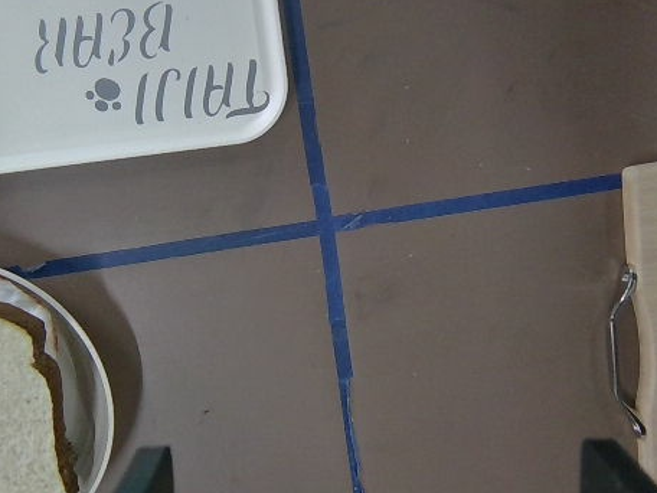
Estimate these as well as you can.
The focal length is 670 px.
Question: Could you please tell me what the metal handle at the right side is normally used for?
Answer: Gripping and pulling or lifting.

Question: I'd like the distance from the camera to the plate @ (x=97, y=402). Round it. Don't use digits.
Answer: Forty-two centimetres.

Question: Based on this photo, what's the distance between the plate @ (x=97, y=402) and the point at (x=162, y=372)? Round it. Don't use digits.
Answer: Four centimetres.

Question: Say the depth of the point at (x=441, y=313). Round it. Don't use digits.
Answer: Forty-three centimetres.

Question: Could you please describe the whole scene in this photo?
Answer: A brown surface is divided by strips of blue tape that cross near the middle. Around the edges are a white tray with printed lettering, a round white dish holding bread, and a pale wooden object with a metal handle. Dark tips, likely the gripper's, show along the bottom edge.

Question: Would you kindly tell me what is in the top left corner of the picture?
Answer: It is a white tray with grey lettering and a paw print on it.

